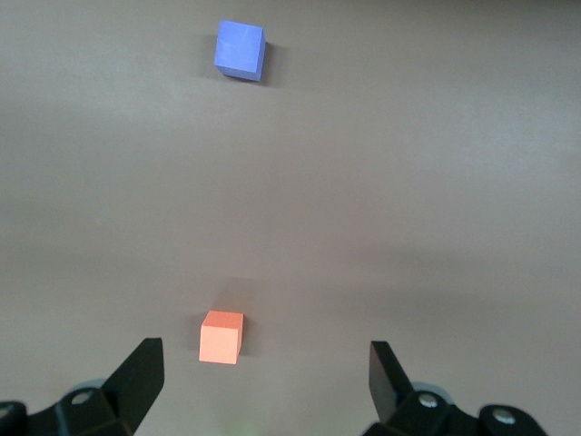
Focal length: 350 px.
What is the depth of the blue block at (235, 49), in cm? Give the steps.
Real size ~ 6.5 cm
Endpoints: (216, 47), (263, 53)
Size in the image = sqrt((263 - 216)**2 + (53 - 47)**2) = 47 px
Depth = focal length * real size / size in the image = 350 * 6.5 / 47 = 48.4 cm
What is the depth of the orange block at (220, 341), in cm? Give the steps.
Real size ~ 8.1 cm
Endpoints: (218, 361), (223, 312)
Size in the image = sqrt((223 - 218)**2 + (361 - 312)**2) = 49 px
Depth = focal length * real size / size in the image = 350 * 8.1 / 49 = 57.9 cm
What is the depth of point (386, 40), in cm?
54.0
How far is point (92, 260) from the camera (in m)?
0.60
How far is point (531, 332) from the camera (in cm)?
63.0
